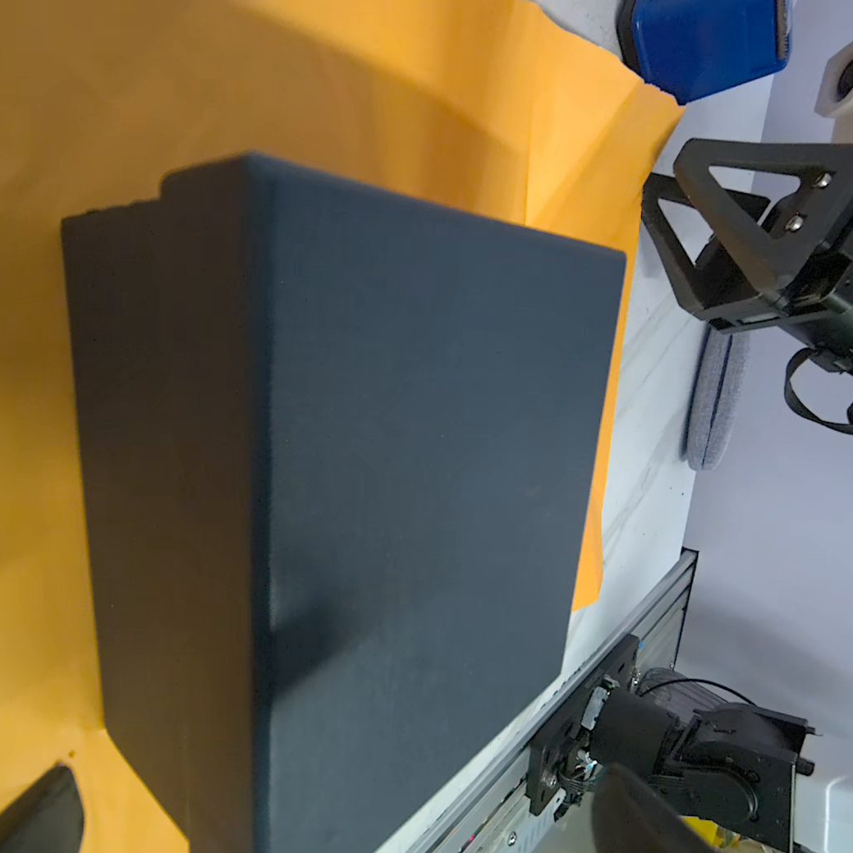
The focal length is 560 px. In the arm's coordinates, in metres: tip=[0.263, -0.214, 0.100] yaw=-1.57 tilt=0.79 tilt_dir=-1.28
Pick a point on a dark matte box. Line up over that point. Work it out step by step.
Dark matte box: at (343, 350)
Where the gripper would land: (294, 768)
Gap right in the image: about 0.011 m
Gap up in the image: about 0.070 m
Image right, in the arm's axes = (cos(yaw), sin(yaw)) = (cos(-1.57), sin(-1.57)) = (0.001, -1.000)
Image up, in the arm's axes = (-sin(yaw), cos(yaw)) = (1.000, 0.001)
Move = gap right * image right + gap up * image up = 0.011 * (0.001, -1.000) + 0.070 * (1.000, 0.001) = (0.070, -0.011) m
Target = tip + move = (0.263, -0.214) + (0.070, -0.011) = (0.333, -0.225) m
Length of the move = sqrt(0.070^2 + (-0.011)^2) = 0.071 m
Lined up to begin with (within 0.02 m)? 0.071 >= 0.02, so no
